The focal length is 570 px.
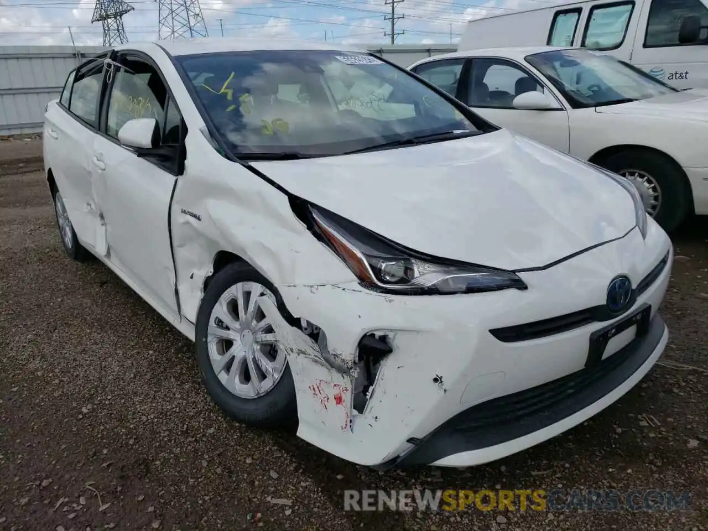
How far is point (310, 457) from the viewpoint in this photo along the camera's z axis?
217 cm

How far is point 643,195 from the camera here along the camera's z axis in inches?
160

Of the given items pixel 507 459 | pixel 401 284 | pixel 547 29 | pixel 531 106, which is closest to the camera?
pixel 401 284

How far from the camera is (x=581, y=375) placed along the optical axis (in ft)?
6.35

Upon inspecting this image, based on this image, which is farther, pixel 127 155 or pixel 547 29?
pixel 547 29

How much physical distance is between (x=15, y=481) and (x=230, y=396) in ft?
2.71

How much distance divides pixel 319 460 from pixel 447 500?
494 millimetres

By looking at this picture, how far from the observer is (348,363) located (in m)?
1.74

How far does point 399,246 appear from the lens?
1.80 meters

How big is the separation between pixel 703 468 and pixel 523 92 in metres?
3.61

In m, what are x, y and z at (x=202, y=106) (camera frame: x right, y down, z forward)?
(-0.66, -0.69, 2.49)

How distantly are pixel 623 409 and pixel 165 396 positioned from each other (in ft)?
6.52

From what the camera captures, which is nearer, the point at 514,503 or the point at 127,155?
the point at 514,503

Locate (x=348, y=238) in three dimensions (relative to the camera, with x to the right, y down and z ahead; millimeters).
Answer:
(-17, -86, 1843)

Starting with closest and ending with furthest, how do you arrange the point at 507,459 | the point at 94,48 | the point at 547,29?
1. the point at 507,459
2. the point at 547,29
3. the point at 94,48

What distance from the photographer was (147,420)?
2.43 meters

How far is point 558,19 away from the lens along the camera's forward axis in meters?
6.86

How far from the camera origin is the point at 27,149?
11.7m

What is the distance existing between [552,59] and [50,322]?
173 inches

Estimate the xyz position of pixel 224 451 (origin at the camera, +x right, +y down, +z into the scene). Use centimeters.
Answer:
(-50, 72, 222)

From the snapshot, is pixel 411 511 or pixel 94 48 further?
pixel 94 48

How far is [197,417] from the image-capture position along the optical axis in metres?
2.43

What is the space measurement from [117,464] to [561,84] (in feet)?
14.0
